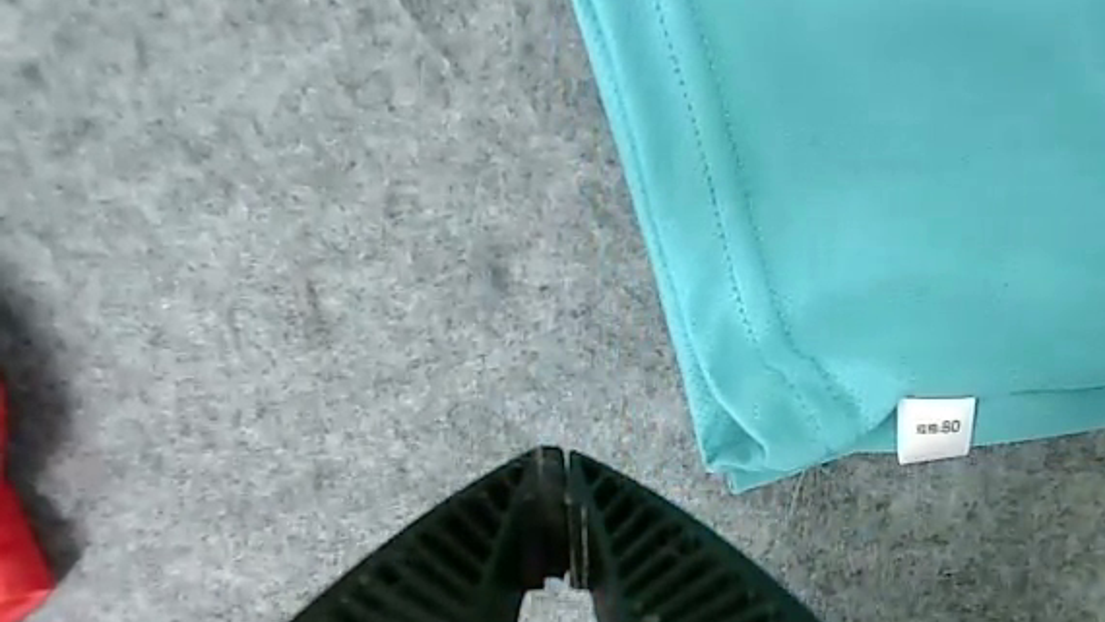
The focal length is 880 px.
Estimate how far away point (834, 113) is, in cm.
17.6
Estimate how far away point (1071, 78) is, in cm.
17.7
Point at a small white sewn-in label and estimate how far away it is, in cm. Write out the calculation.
Pixel: (933, 427)
Opposite edges: (897, 432), (973, 429)
Span in the image = sqrt((973 - 897)^2 + (432 - 429)^2) = 76 px
Actual span ≈ 1.7 cm
Depth = focal length * actual span / span in the image = 880 * 1.7 / 76 = 19.7 cm
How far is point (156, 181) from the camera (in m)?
0.184
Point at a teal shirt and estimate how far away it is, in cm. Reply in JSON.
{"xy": [923, 113], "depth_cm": 17.8}
